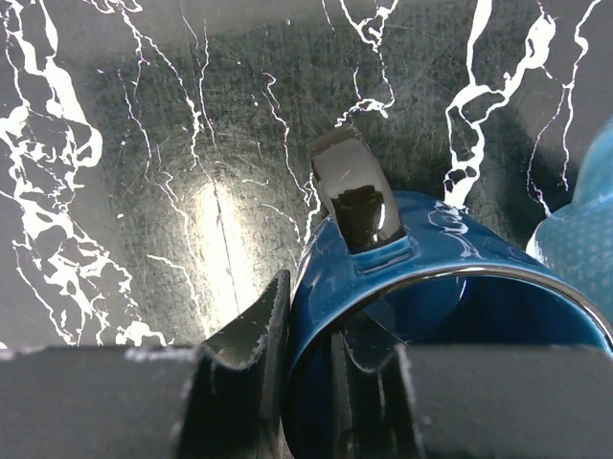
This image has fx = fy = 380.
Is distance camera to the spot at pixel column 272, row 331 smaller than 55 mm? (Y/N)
N
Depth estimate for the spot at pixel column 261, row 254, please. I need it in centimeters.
I'd say 20.1 cm.
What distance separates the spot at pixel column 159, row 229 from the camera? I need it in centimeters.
Estimated at 19.9 cm.
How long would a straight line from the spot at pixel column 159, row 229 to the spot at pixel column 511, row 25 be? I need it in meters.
Approximately 0.193 m.
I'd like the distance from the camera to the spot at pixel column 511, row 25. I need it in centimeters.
Estimated at 15.9 cm.
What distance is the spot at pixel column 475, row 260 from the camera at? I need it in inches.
Roughly 3.8 in.
